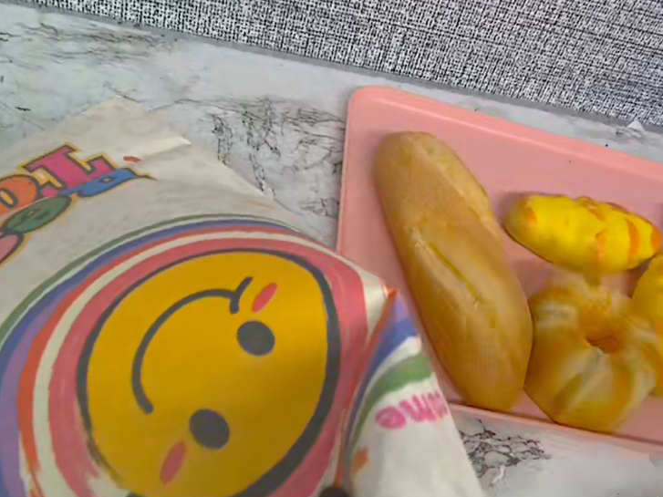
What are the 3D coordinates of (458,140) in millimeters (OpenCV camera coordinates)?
(113, -90, 528)

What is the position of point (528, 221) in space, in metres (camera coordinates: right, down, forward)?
(0.151, -0.021, 0.462)

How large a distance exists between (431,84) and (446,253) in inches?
10.81

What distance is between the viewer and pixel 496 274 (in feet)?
1.253

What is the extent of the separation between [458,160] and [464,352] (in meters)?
0.136

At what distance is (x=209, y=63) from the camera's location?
1.643 ft

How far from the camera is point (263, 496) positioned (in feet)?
0.345

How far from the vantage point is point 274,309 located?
0.395 ft

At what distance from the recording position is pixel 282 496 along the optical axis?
4.11 inches

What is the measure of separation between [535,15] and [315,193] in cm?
28.8

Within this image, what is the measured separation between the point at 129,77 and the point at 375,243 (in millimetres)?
225

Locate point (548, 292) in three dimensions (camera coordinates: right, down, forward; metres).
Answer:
(0.140, 0.024, 0.394)

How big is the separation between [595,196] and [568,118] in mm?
103

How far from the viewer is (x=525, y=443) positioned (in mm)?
381

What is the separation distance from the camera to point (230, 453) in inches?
4.31

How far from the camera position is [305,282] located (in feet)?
0.402

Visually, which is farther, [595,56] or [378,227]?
[595,56]

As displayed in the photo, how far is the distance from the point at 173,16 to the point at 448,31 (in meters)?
0.257

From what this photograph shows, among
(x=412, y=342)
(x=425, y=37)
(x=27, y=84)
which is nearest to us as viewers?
(x=412, y=342)

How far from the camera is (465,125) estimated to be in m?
0.543

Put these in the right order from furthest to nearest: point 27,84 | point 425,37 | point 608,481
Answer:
point 425,37 > point 27,84 > point 608,481

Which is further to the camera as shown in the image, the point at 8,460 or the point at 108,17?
the point at 108,17

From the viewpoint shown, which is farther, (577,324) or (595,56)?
(595,56)
